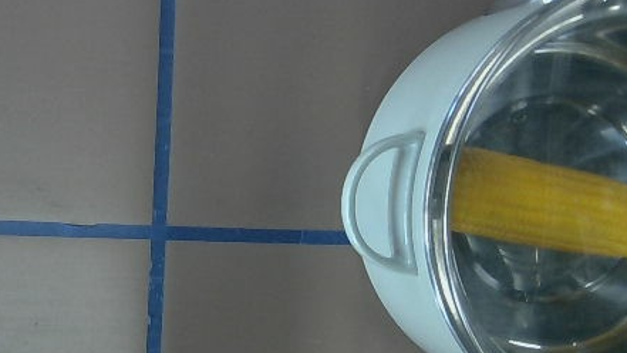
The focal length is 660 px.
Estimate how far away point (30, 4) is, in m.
0.425
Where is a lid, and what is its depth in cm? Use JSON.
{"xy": [552, 181], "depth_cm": 39.8}
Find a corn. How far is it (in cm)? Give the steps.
Location: (521, 199)
Edges: (548, 248), (564, 168)
Apparent size = sqrt((564 - 548)^2 + (248 - 168)^2) = 82 px
True size: about 5.1 cm
Distance from the camera = focal length * true size / apparent size = 660 * 5.1 / 82 = 41.0 cm
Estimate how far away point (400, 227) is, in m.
0.354
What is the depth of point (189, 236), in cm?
44.5
